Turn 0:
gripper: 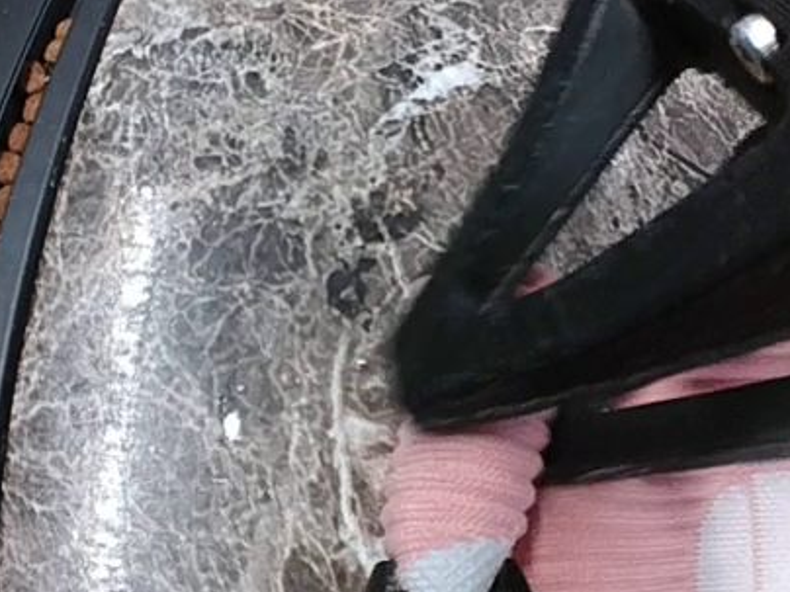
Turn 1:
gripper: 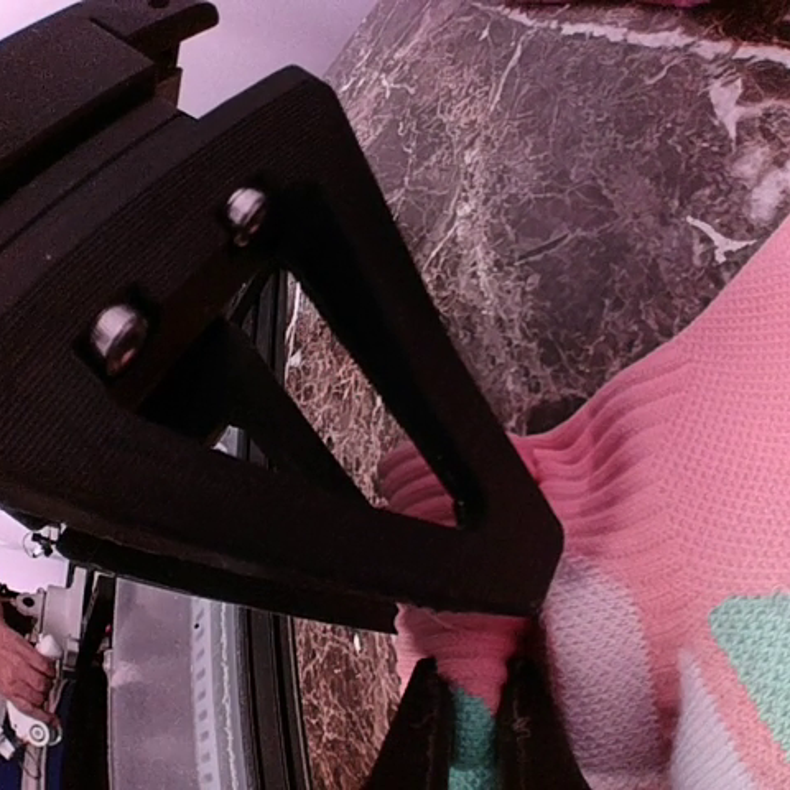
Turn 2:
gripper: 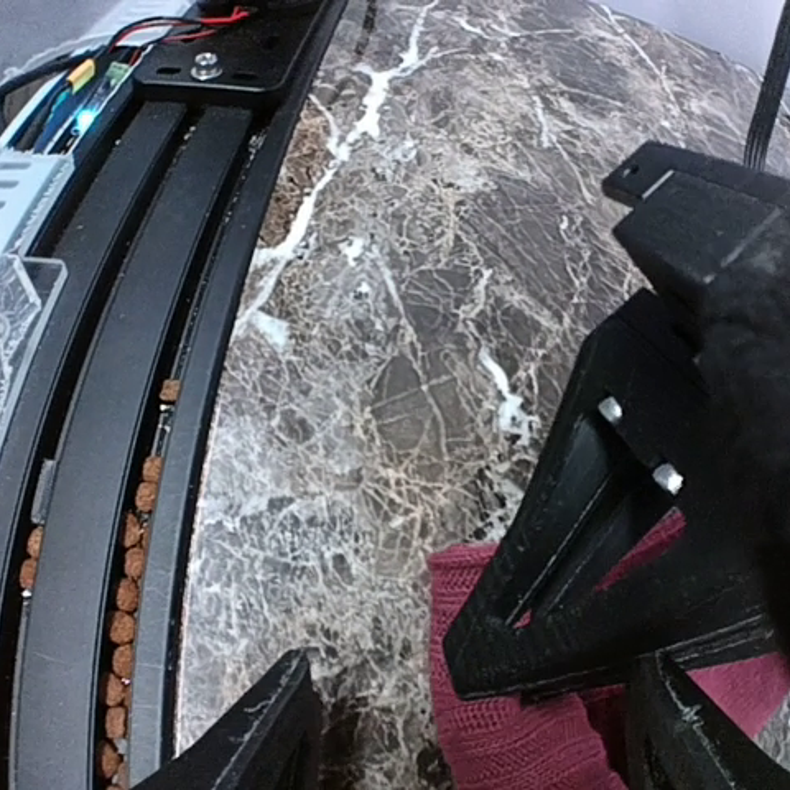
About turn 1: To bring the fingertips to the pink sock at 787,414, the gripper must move 4 centimetres to the right, 5 centimetres up and 0 centimetres forward.
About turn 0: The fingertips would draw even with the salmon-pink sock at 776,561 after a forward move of 1 centimetre.
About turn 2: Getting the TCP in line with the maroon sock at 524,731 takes 1 centimetre to the right and 2 centimetres down.
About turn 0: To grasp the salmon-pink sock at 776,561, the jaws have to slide right.
